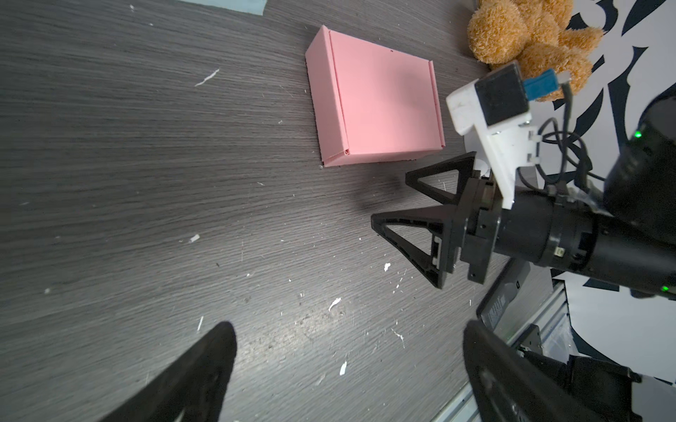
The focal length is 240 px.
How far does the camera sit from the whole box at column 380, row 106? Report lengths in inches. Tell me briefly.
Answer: The whole box at column 380, row 106 sits about 9.1 in away.
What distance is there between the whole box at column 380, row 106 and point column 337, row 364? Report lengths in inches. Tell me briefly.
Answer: Straight line: 9.4 in.
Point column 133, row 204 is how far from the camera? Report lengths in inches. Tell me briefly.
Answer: Somewhere near 6.1 in.
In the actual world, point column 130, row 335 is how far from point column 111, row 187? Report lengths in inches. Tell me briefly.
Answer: Best guess: 3.5 in.
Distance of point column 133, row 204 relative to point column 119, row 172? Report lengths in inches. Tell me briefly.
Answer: Roughly 0.8 in in a straight line.
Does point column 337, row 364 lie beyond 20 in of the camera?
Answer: no
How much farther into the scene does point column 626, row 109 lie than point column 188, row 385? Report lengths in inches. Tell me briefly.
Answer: Around 16.4 in deeper.
